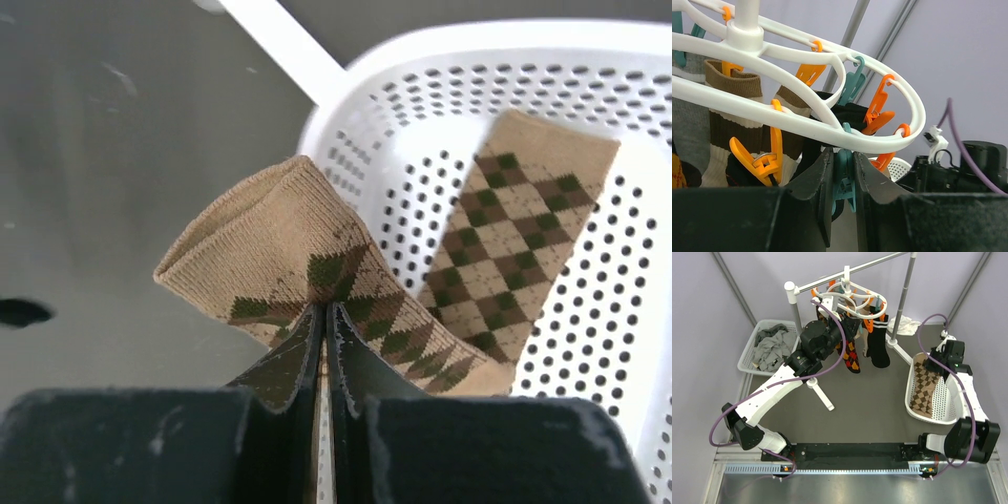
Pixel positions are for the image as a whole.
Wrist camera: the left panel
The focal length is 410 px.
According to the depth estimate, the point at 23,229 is 0.38 m from the camera.
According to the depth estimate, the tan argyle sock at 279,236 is 0.14 m from the camera.
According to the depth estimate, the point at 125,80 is 0.34 m from the camera.
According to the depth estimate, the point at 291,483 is 0.06 m from the camera.
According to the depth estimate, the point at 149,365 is 0.35 m from the camera.
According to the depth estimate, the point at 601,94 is 0.21 m from the camera.
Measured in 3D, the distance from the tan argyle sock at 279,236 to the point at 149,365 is 0.28 m.
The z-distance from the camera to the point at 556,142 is 0.25 m.
